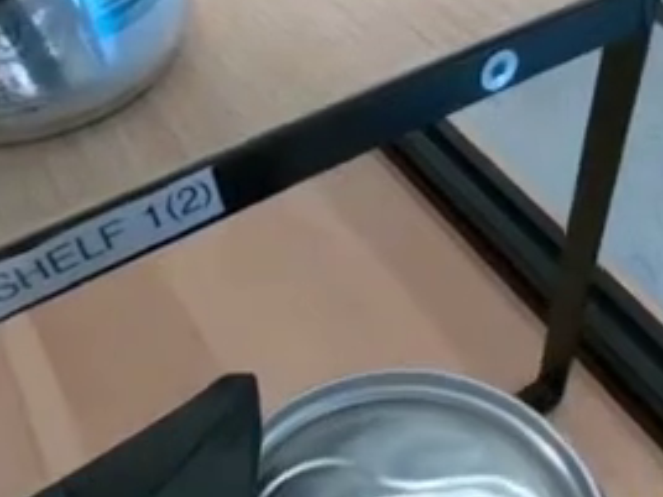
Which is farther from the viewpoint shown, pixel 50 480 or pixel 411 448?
pixel 50 480

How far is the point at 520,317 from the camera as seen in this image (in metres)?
0.267

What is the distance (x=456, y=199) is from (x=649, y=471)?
0.116m

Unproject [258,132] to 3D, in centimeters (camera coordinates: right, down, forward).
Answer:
(-1.0, -1.7, 11.8)

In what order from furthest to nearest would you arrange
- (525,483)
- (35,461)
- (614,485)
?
(35,461)
(614,485)
(525,483)

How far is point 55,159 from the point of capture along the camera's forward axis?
115 millimetres

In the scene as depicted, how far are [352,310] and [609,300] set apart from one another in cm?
8.5

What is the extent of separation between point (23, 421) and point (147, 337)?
0.150ft

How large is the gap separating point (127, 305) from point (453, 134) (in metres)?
0.133

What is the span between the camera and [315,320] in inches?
10.73

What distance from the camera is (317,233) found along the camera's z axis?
29.9cm

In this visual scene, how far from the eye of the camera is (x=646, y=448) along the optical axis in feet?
0.760

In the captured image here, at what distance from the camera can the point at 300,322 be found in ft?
0.893

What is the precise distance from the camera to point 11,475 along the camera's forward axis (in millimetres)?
243

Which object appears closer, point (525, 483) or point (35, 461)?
point (525, 483)

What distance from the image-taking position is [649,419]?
0.234m

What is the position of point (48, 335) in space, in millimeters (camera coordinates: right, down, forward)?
(-94, 30, 277)
